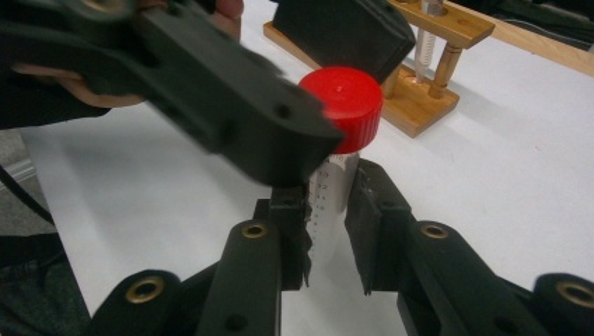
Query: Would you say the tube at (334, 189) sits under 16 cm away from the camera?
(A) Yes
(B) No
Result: A
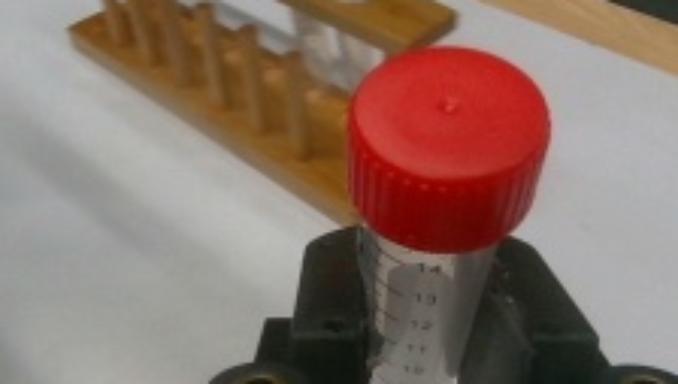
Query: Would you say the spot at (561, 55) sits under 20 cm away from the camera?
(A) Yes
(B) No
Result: B
